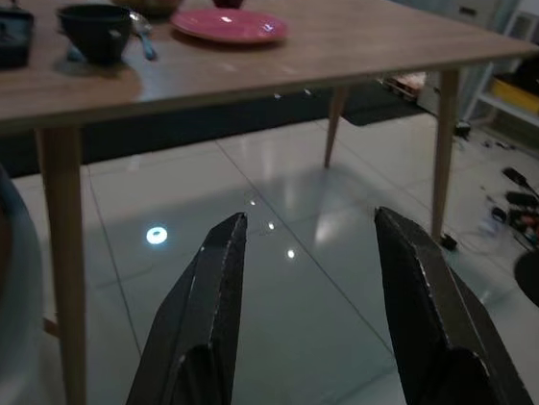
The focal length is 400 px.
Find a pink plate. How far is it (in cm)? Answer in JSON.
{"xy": [222, 25], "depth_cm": 74.0}
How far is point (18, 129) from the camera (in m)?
0.407
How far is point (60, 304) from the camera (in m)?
0.641
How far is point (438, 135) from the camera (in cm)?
104.8
